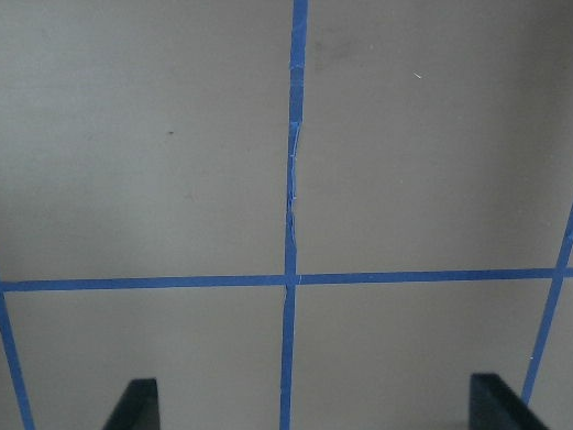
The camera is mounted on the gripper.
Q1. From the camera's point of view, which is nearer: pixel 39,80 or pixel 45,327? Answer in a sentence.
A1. Of pixel 39,80 and pixel 45,327, the one in front from the camera's view is pixel 39,80.

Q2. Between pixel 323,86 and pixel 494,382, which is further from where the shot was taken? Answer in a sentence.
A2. Of pixel 494,382 and pixel 323,86, the camera is farther from pixel 323,86.

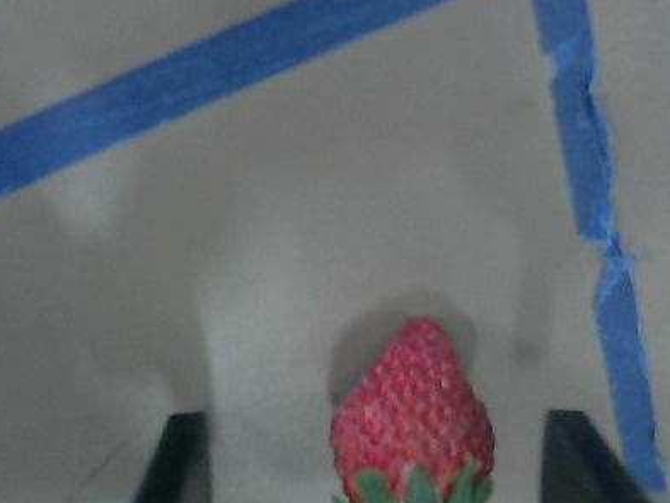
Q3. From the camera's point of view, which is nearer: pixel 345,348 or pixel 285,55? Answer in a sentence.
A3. Of pixel 345,348 and pixel 285,55, the one in front from the camera's view is pixel 285,55.

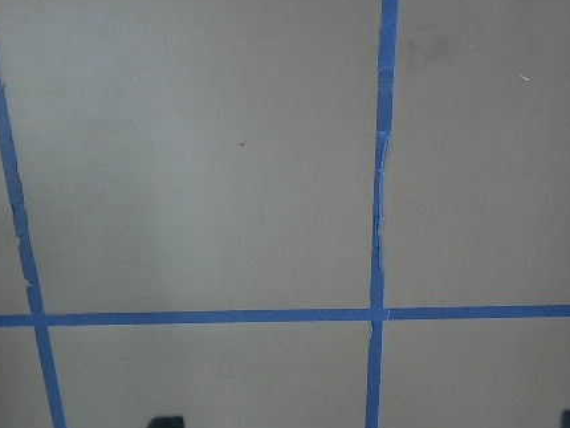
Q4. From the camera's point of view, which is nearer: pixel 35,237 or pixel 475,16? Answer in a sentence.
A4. Of pixel 35,237 and pixel 475,16, the one in front from the camera's view is pixel 475,16.

